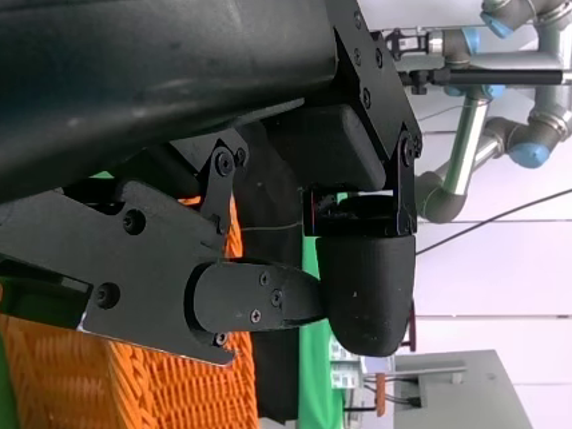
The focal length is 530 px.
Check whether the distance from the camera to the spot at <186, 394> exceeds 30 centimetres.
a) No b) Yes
b
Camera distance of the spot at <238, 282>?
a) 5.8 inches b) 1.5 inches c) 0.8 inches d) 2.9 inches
a
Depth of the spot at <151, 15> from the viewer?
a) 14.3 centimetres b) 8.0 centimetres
b
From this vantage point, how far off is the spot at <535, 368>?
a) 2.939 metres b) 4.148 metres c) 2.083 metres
c
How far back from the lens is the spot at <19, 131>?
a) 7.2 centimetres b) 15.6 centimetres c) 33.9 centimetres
a
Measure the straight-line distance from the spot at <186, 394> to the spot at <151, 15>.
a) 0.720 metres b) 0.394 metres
b
